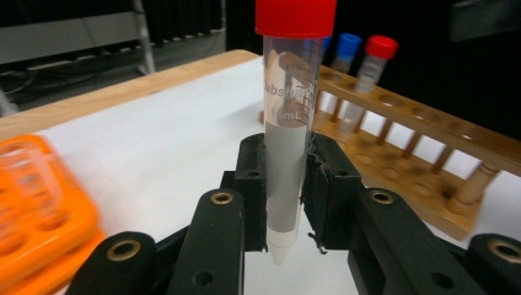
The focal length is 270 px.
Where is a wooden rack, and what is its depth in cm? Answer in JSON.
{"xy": [430, 171], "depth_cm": 27.2}
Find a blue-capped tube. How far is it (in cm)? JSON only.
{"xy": [343, 55], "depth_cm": 24.1}
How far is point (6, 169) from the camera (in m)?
0.193
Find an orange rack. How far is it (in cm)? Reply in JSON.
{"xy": [37, 203], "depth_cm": 17.2}
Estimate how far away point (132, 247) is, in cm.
6.1
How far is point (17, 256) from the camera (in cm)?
14.5
